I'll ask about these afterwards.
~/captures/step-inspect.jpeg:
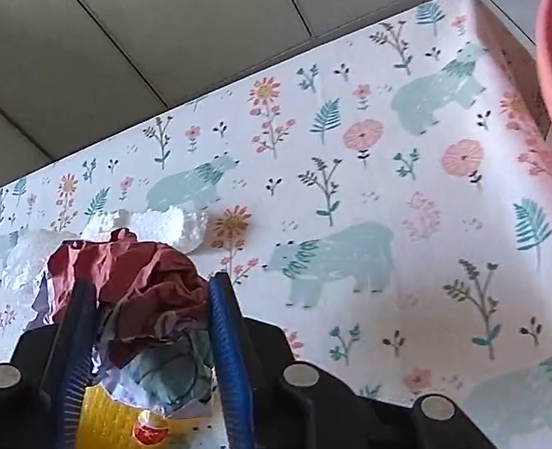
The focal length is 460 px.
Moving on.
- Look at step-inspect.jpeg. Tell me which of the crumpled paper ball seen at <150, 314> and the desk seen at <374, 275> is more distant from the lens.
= desk
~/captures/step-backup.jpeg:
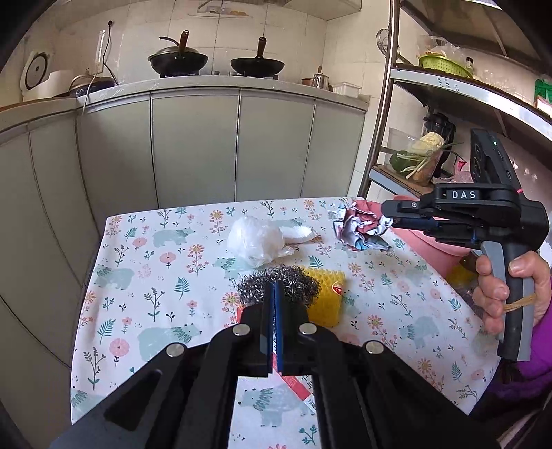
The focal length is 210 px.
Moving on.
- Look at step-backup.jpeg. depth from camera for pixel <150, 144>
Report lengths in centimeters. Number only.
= 74.5
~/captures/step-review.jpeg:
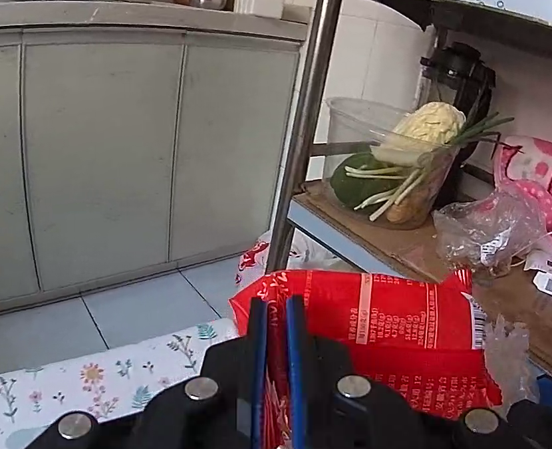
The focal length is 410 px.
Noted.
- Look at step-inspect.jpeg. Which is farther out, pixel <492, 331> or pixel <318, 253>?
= pixel <318, 253>
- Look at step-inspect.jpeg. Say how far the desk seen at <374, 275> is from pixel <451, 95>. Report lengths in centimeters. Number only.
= 10.8
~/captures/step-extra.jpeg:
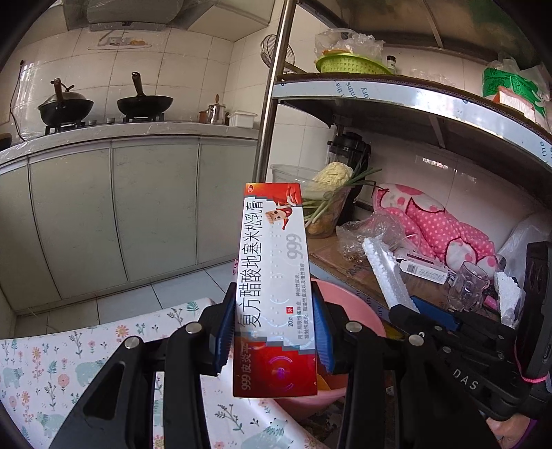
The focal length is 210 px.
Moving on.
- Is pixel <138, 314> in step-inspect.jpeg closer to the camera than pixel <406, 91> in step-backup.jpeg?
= Yes
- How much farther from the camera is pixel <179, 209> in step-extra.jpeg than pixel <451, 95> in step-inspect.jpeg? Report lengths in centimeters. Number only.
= 66.8
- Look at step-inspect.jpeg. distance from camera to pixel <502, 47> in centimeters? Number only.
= 24.3
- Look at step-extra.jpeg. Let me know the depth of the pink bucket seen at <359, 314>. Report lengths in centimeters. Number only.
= 33.3
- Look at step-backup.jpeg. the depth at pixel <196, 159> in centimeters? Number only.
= 88.0
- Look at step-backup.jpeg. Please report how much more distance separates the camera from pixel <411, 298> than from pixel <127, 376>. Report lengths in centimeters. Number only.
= 11.8
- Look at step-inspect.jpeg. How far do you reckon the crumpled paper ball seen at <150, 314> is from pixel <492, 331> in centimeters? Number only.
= 13.4
